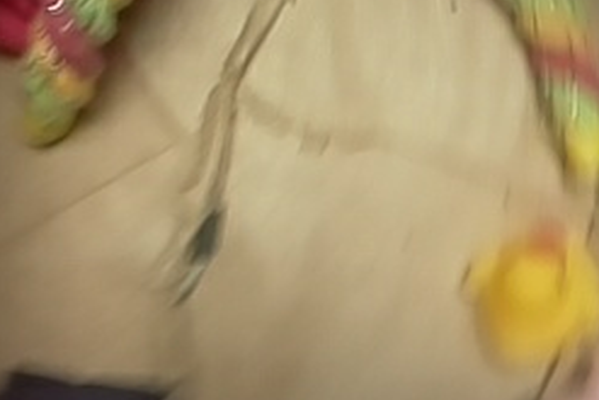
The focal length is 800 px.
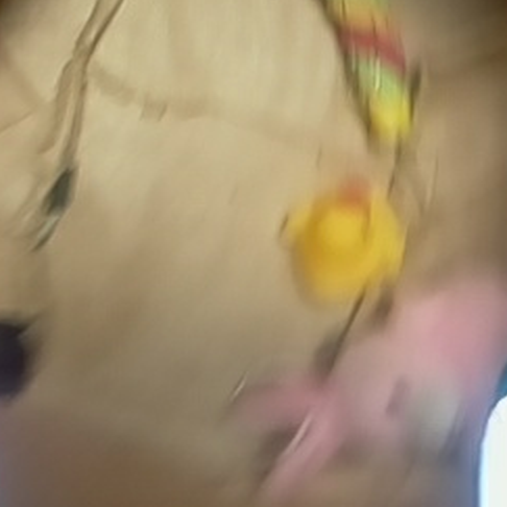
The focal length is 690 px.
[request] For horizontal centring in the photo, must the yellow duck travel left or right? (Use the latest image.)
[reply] Left
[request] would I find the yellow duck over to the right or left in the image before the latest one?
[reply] Right
